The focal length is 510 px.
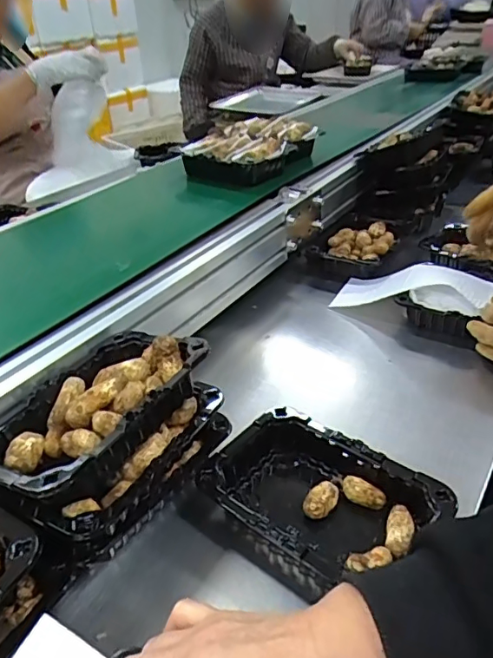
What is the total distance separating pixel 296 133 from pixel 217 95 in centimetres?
137.5

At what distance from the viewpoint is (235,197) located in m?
0.779

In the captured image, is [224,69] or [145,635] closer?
[145,635]

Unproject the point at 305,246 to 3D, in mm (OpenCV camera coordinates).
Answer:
(95, -134, 825)

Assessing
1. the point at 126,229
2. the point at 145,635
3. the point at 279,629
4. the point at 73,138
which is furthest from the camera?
the point at 73,138

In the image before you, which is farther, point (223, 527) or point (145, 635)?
point (223, 527)

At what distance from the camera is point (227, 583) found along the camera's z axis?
39.6cm

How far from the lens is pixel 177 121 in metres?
2.128

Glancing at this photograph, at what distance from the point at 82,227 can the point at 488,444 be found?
2.128 feet

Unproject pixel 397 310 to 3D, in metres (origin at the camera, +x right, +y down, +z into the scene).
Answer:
(0.204, -0.025, 0.687)

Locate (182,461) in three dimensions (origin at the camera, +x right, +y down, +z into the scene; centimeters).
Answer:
(-5.9, 12.3, 47.6)

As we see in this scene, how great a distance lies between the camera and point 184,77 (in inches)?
80.53

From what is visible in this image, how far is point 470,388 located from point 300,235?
36.6cm

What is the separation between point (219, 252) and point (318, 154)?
0.802 meters

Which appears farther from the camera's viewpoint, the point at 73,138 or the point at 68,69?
the point at 73,138

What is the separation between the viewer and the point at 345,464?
0.466m

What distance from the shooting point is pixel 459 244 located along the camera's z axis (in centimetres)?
82.7

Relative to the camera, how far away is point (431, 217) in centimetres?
91.6

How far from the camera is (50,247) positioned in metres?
0.810

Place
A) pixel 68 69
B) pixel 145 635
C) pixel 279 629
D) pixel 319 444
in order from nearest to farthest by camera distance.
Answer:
pixel 279 629
pixel 145 635
pixel 319 444
pixel 68 69

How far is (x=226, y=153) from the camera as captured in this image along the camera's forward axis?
30.83 inches

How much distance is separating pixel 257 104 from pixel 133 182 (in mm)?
969

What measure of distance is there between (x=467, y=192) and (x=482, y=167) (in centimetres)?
7.8
